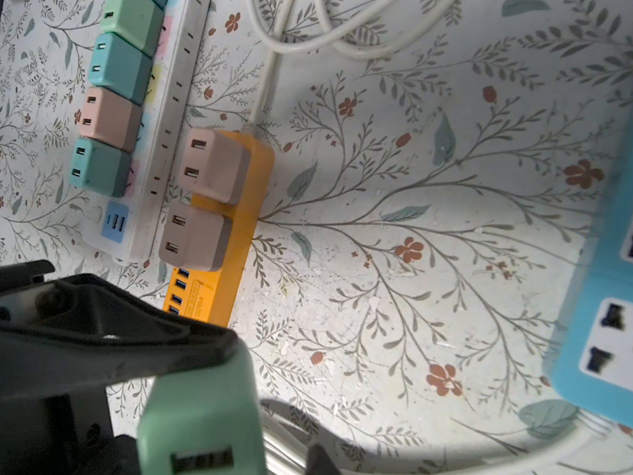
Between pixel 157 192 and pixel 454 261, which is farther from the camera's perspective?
pixel 157 192

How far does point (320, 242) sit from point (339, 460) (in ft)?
0.470

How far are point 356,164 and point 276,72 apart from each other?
10.7 centimetres

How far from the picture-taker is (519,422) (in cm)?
22.9

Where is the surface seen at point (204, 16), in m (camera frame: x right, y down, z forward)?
(-0.108, -0.195, 0.343)

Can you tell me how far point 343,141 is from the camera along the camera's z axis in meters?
0.285

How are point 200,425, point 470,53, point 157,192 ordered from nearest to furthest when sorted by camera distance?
point 200,425 < point 470,53 < point 157,192

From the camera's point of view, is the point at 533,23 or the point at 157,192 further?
the point at 157,192

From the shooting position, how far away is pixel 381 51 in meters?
0.276

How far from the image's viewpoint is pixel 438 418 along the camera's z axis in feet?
0.793

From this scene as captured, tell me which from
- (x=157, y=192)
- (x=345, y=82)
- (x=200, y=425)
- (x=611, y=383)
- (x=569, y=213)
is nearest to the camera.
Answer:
(x=200, y=425)

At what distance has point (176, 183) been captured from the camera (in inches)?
13.51

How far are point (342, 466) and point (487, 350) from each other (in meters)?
0.118

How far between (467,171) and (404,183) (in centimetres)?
3.5

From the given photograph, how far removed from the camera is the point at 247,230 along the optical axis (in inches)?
11.53

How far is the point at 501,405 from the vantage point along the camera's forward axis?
0.761 feet

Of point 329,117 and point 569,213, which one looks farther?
point 329,117

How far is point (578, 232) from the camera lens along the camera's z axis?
23.1 cm

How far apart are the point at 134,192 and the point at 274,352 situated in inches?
7.41

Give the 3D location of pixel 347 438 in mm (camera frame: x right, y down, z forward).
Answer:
(19, 129, 258)

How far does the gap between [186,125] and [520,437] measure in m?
0.334

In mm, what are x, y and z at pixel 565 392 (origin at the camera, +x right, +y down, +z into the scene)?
(111, 68, 199)

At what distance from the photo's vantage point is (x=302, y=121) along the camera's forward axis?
29.9 cm
